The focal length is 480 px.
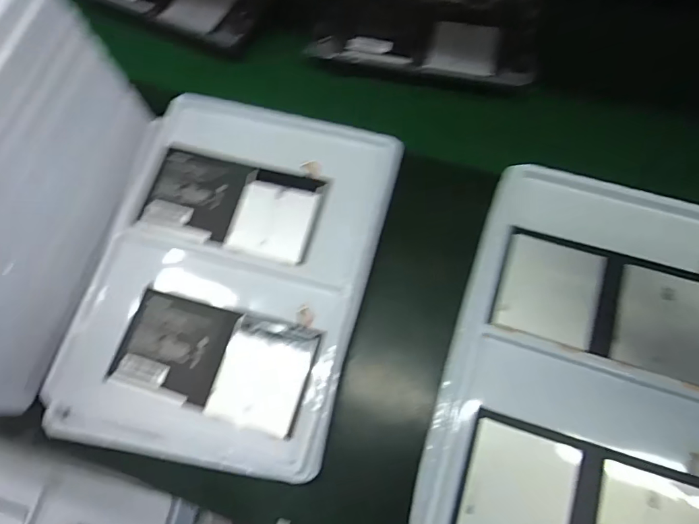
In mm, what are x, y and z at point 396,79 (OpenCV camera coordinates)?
(51, -200, 523)

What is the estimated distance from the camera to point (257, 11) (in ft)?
1.850

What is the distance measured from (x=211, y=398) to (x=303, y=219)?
0.180 meters

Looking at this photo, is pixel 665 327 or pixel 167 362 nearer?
pixel 665 327

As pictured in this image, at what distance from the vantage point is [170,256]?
45.1 centimetres

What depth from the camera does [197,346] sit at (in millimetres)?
422

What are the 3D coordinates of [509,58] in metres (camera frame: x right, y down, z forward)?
(0.173, -0.220, 0.516)

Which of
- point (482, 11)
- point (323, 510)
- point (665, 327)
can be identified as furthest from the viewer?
point (482, 11)

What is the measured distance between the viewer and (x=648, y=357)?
383 mm

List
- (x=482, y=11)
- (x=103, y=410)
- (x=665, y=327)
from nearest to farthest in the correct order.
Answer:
(x=665, y=327) → (x=103, y=410) → (x=482, y=11)

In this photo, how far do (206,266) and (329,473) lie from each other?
0.767 feet

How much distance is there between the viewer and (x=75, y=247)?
1.507ft

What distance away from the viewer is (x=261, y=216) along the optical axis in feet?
1.503

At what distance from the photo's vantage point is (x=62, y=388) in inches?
16.54

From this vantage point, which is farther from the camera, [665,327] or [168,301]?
[168,301]

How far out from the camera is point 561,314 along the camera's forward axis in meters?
0.384

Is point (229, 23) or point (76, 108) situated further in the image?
point (229, 23)

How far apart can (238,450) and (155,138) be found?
0.316 meters

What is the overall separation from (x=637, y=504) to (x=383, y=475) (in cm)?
20.3

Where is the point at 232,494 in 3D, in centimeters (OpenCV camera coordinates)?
(-12.2, 24.3, 49.8)

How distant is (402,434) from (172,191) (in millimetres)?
318

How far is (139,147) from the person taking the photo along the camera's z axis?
489mm

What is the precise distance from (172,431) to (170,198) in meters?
0.216
